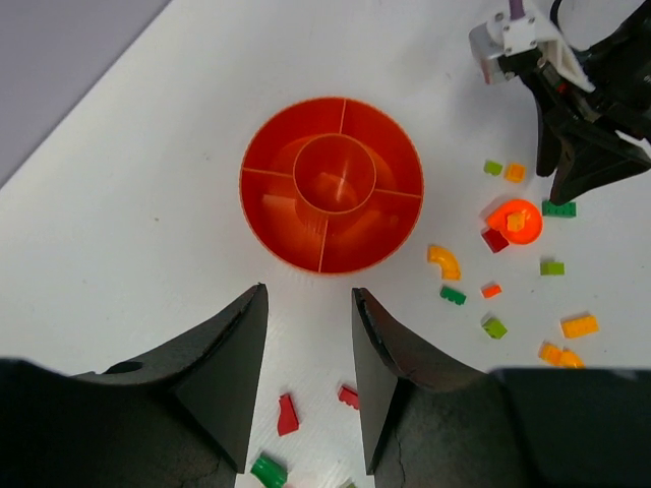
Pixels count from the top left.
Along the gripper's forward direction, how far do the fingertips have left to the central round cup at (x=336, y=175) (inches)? Looking down the gripper's axis, the fingertips are behind the central round cup at (x=336, y=175) by 8.4 in.
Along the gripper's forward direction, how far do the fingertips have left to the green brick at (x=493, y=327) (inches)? Looking down the gripper's axis, the fingertips are behind the green brick at (x=493, y=327) by 4.2 in.
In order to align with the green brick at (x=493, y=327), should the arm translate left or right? The side of the gripper that the green brick at (x=493, y=327) is on is the right.
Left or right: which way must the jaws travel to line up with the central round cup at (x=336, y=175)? Horizontally, the central round cup at (x=336, y=175) is offset from the gripper to the right.
